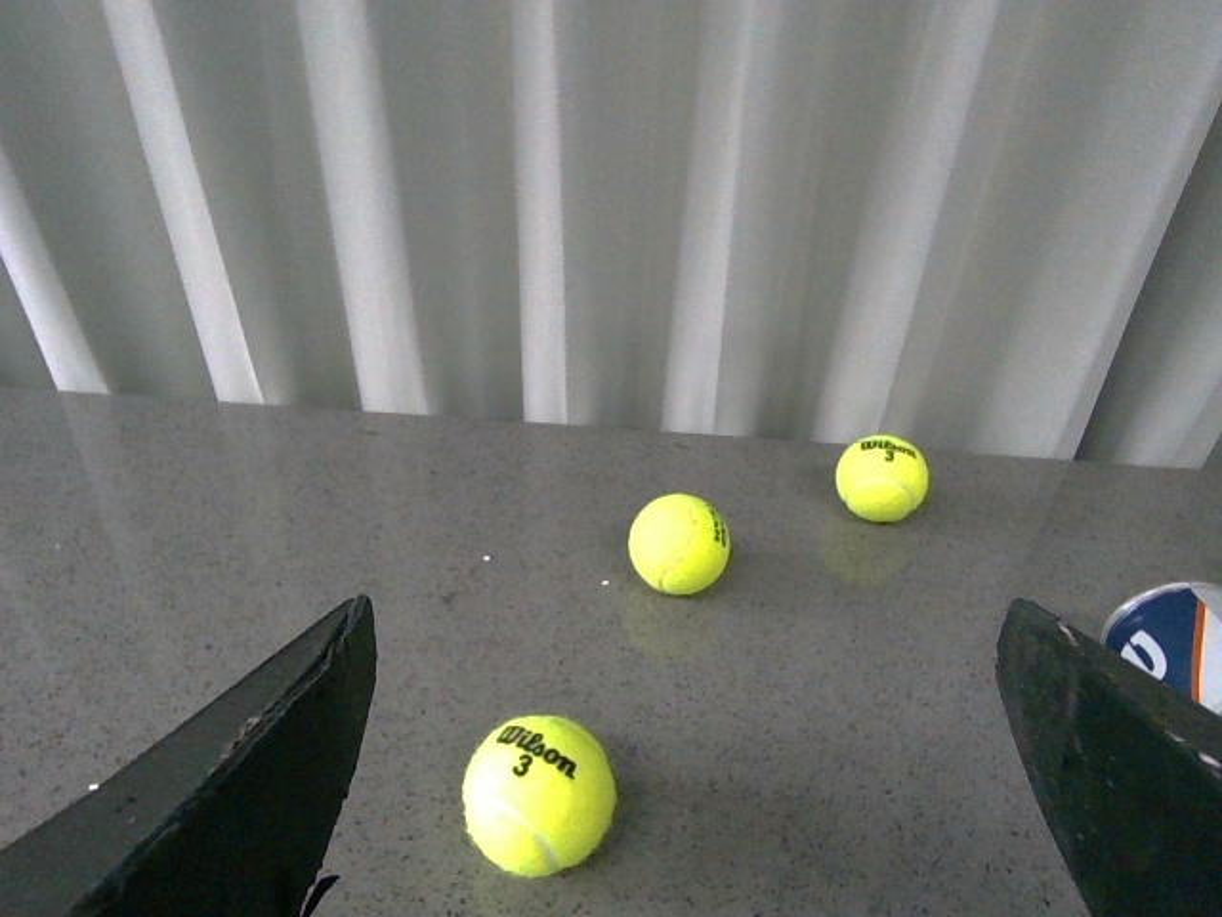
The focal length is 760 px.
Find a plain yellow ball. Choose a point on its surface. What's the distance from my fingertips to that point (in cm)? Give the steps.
Where the fingertips would meet: at (677, 630), depth ≈ 10.2 cm
Plain yellow ball: at (881, 472), depth ≈ 57.9 cm
Forward = object depth - fingertip depth = 57.9 - 10.2 = 47.7 cm
Right of the fingertips ≈ 19.7 cm
Down from the fingertips ≈ -1.9 cm
Distance = √(forward² + right² + down²) = √(47.7² + 19.7² + (-1.9)²) = 51.6 cm
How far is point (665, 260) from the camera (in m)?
0.645
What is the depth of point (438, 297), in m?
0.676
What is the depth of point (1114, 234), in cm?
60.1
